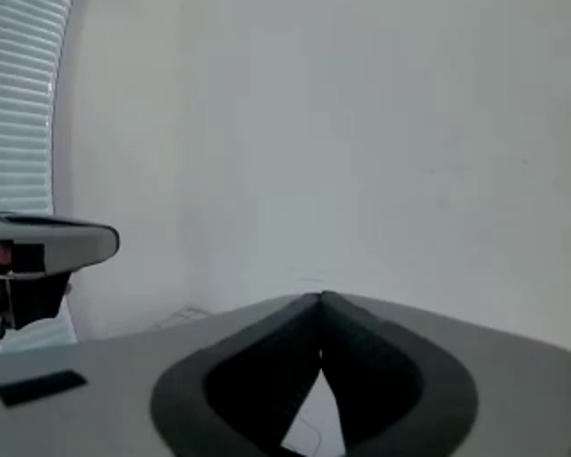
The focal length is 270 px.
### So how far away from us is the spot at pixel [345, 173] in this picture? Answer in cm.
About 46.7cm.

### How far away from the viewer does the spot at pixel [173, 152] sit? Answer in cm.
About 66.3cm.

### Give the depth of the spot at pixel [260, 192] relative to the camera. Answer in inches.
About 22.1in.

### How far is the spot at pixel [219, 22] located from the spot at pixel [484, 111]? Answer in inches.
About 24.6in.

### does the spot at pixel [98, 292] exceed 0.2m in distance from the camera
Yes.

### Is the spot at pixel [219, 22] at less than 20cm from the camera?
No.

